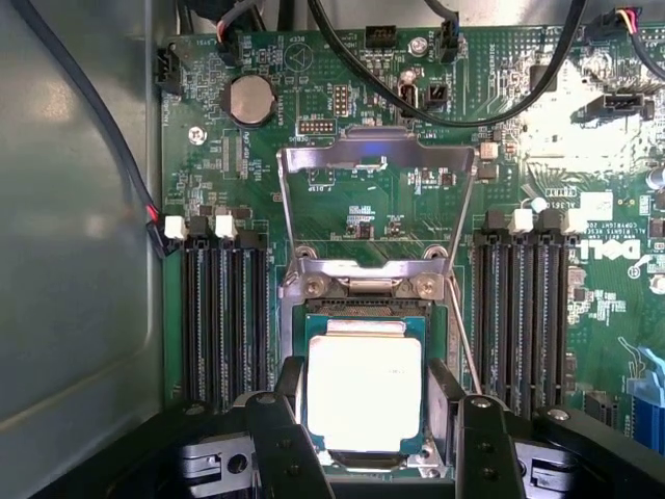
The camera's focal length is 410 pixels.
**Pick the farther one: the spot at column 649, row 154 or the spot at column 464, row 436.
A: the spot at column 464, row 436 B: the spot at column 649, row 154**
B

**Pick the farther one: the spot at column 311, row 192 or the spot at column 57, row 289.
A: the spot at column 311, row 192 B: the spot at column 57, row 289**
A

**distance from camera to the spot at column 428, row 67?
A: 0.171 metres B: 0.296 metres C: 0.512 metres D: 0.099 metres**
A

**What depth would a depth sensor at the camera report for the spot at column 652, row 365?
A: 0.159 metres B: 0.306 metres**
A

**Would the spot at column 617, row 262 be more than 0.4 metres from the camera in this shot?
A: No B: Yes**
A

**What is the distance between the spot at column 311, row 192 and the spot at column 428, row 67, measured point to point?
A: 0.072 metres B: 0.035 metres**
A

